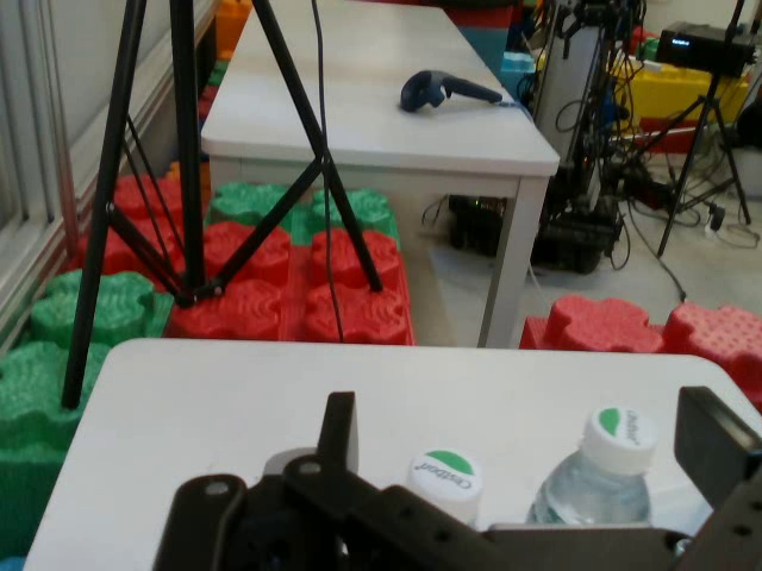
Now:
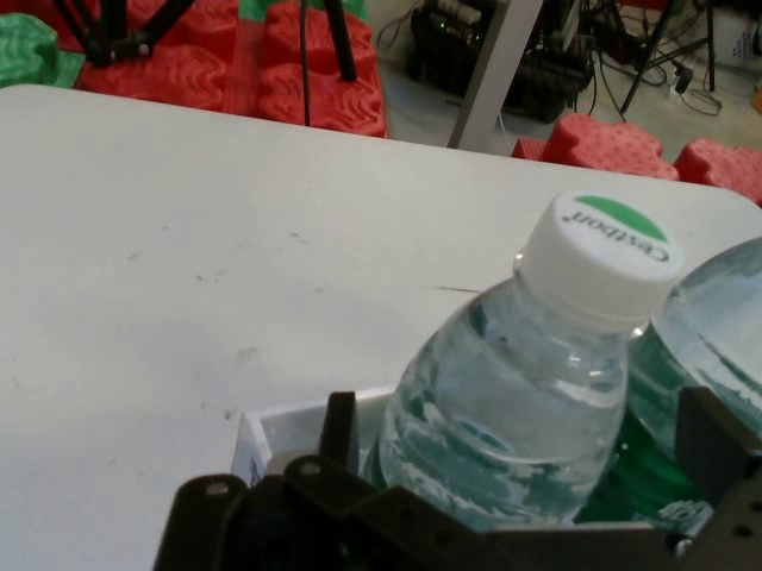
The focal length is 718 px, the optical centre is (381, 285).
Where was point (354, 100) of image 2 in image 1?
[381, 307]
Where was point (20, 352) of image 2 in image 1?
[136, 548]
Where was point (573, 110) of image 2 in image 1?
[610, 259]
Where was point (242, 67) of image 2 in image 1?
[294, 286]
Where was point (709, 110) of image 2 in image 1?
[746, 243]
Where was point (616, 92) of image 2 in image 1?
[651, 237]
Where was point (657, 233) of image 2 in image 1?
[468, 468]
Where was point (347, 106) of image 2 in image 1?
[375, 313]
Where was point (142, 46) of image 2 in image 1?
[216, 289]
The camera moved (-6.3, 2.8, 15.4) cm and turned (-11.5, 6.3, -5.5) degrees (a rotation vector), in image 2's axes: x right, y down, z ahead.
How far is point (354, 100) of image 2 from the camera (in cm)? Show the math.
In image 1: (381, 307)
Lens distortion: small
Corrected for the turn = (381, 307) rotated by (11.5, -6.3, 5.5) degrees = (306, 157)
Parallax in y = 157 - 100 = 57 px
Pixels from centre = 157 - 285 = -128 px
Depth = (focal length · move down - pixels from centre · move ahead) / parallax = (718 · 2.8 - (-128) · 15.4) / 57 = (2010.4 - (-1971.2)) / 57 = 3981.6 / 57 = 69.9 cm
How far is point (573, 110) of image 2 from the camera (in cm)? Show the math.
In image 1: (610, 259)
Lens distortion: small
Corrected for the turn = (610, 259) rotated by (11.5, -6.3, 5.5) degrees = (538, 133)
Parallax in x = 538 - 573 = -35 px
Pixels from centre = 538 - 381 = 157 px
Depth = (focal length · move right - pixels from centre · move ahead) / parallax = (718 · (-6.3) - 157 · 15.4) / (-35) = (-4523.4 - 2417.8) / (-35) = -6941.2 / (-35) = 198.3 cm
